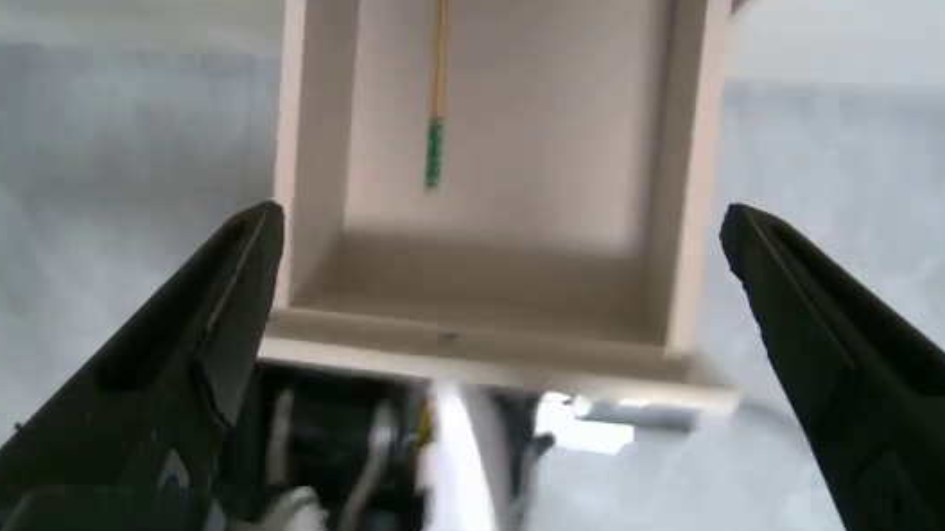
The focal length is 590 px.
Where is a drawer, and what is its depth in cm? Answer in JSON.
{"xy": [508, 277], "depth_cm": 60.5}
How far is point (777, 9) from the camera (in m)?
0.472
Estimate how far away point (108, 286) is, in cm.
106.2
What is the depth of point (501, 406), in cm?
71.6
